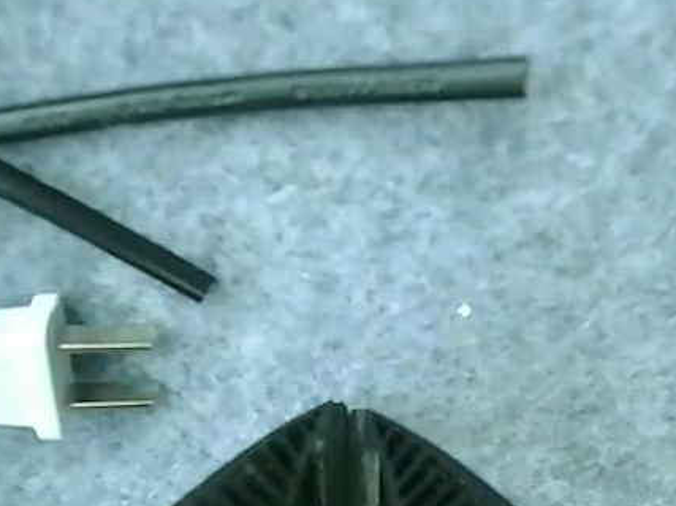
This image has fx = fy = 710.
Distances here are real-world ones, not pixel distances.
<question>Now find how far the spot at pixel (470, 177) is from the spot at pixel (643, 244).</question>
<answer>about 3.1cm</answer>
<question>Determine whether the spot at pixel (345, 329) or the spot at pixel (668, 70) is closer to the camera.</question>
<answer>the spot at pixel (668, 70)</answer>
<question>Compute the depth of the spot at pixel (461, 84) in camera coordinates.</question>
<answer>about 9.5cm</answer>
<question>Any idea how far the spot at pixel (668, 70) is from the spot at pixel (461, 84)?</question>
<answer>about 3.1cm</answer>
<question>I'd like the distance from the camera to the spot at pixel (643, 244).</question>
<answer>about 11.1cm</answer>
